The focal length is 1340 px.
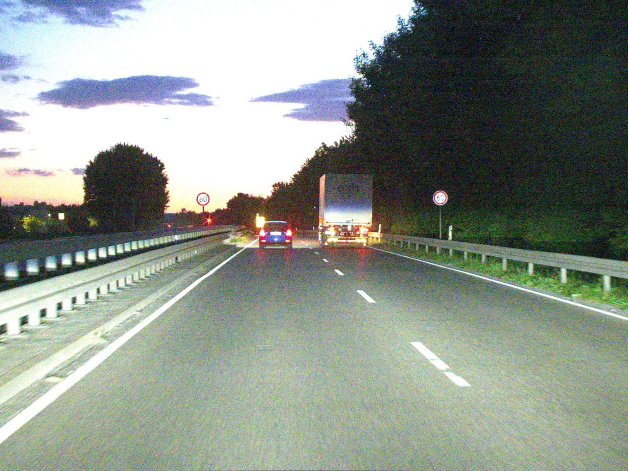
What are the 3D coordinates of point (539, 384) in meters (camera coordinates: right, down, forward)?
(2.13, 1.40, 12.77)

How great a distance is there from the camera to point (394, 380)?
12968 millimetres

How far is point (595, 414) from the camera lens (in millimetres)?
10784

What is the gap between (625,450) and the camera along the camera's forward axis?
9.14m

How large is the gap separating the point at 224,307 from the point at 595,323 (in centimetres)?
657

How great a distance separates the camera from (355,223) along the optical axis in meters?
70.8

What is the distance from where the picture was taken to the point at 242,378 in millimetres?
13067

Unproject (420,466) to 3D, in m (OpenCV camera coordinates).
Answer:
(0.67, 1.44, 8.46)

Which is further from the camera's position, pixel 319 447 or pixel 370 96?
pixel 370 96

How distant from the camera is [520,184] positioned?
5426 centimetres

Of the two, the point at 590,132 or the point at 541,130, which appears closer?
the point at 590,132

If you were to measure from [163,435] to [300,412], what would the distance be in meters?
1.52

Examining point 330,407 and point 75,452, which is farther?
point 330,407

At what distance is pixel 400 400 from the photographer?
11.6 metres

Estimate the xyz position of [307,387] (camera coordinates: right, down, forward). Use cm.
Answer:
(-6, 139, 1241)

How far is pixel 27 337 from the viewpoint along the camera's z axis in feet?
49.9

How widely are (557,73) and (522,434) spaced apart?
76.9 ft

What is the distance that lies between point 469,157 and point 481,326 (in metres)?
32.1

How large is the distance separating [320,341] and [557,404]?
5968mm

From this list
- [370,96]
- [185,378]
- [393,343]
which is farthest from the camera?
[370,96]

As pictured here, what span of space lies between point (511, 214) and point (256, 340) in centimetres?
3962

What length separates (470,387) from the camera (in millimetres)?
12430

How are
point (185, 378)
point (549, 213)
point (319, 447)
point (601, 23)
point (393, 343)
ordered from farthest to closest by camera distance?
1. point (549, 213)
2. point (601, 23)
3. point (393, 343)
4. point (185, 378)
5. point (319, 447)
